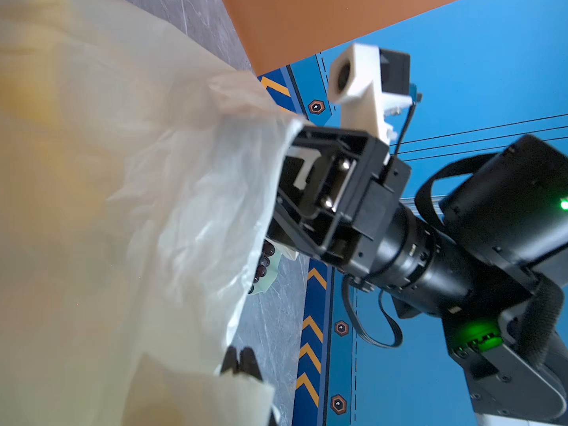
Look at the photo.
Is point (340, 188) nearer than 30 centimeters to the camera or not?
Yep.
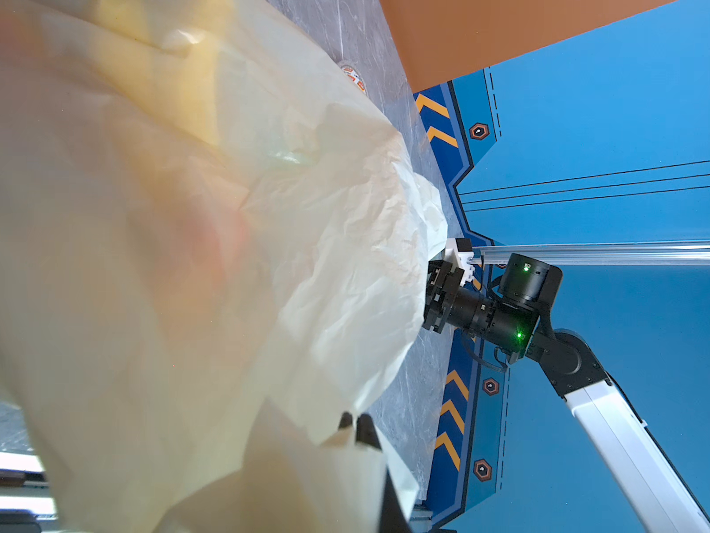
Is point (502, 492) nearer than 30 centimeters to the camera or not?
Nope.
